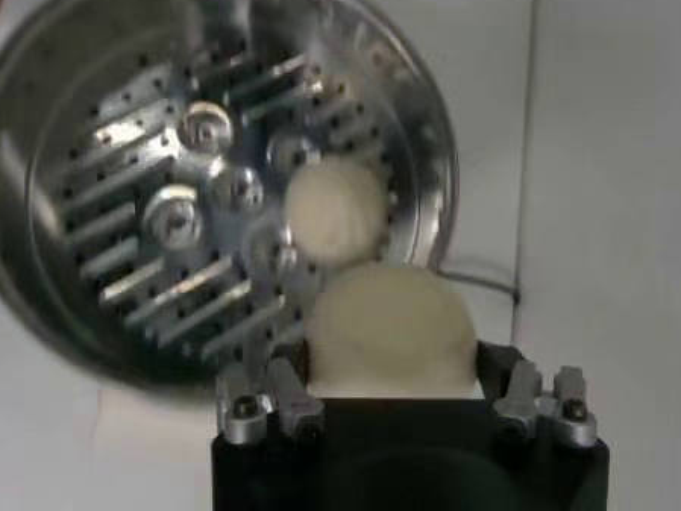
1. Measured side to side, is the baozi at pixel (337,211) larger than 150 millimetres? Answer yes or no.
no
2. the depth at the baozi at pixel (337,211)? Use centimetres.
The baozi at pixel (337,211) sits 35.1 centimetres from the camera.
